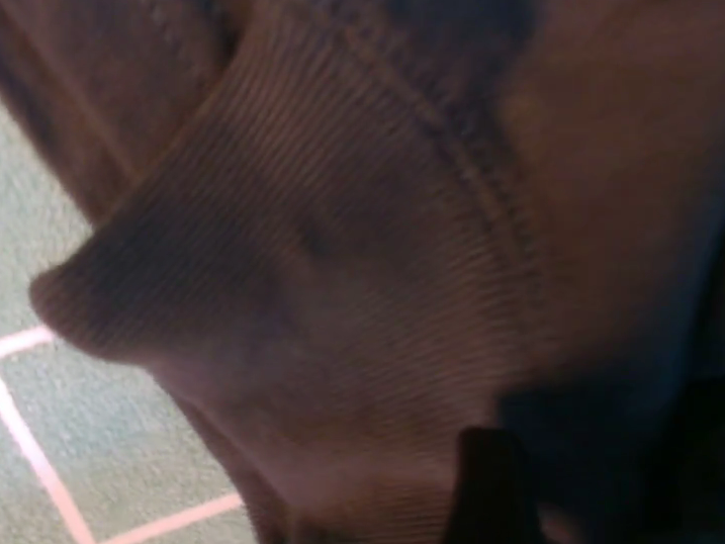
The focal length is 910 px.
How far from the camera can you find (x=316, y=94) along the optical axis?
11.0 centimetres

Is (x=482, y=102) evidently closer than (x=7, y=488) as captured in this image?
Yes

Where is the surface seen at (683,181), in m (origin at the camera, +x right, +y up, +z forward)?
(0.040, 0.011, 0.113)

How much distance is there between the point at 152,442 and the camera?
14.2cm

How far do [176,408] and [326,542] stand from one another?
3.1 cm

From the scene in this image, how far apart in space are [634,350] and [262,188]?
53 millimetres

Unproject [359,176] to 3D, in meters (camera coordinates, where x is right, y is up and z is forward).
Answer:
(0.000, 0.012, 0.114)

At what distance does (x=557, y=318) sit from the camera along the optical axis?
4.63 inches

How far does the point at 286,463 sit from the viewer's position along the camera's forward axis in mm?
135

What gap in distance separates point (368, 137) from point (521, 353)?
0.114 ft

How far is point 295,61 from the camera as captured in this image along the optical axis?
10.8 cm

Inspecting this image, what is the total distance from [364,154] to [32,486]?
7.7 centimetres

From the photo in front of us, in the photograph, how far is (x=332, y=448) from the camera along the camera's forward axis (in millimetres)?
132

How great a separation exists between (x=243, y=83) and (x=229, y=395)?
4.5 cm

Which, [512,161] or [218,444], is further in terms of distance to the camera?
[218,444]

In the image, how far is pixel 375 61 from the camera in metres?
0.108

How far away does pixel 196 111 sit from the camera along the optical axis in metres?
0.113

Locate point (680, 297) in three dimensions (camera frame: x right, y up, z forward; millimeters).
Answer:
(41, -3, 119)

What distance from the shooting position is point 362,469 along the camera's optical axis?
13.2cm

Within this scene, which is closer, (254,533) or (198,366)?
(198,366)
